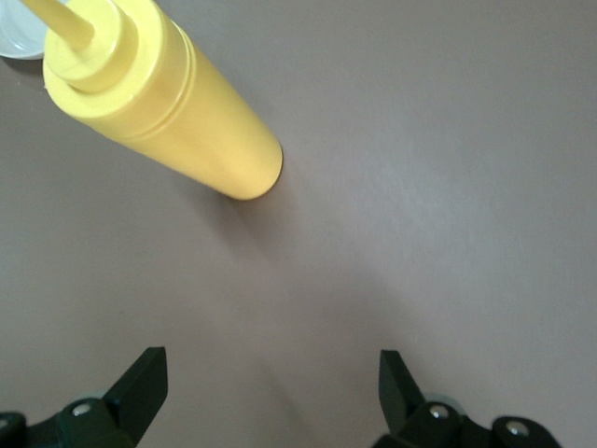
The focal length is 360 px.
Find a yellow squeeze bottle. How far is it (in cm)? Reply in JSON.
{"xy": [159, 103], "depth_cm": 15.5}
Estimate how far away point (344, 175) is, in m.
0.29
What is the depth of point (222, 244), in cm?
30.5
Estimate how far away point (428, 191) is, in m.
0.27
